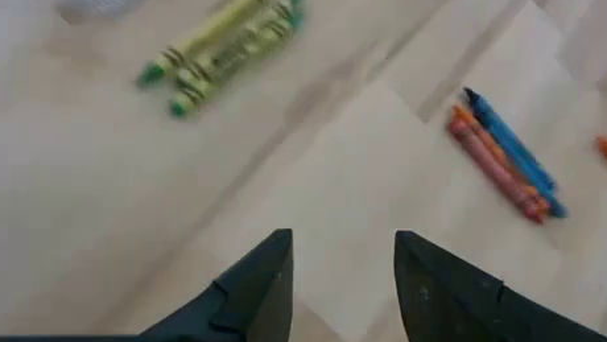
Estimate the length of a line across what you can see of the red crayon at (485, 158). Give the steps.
True span: about 8.8 cm
Edge pixels: (451, 121), (541, 219)
Apparent span = sqrt((541 - 451)^2 + (219 - 121)^2) = 133 px
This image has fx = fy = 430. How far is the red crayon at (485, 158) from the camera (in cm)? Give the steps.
Distance from the camera = focal length * true span / apparent span = 430 * 8.8 / 133 = 28.5 cm
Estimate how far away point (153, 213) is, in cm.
19.5
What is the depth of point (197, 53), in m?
0.214
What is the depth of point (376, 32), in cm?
26.2
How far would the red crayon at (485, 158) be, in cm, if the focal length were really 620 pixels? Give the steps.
Distance from the camera = focal length * true span / apparent span = 620 * 8.8 / 133 = 41.0 cm
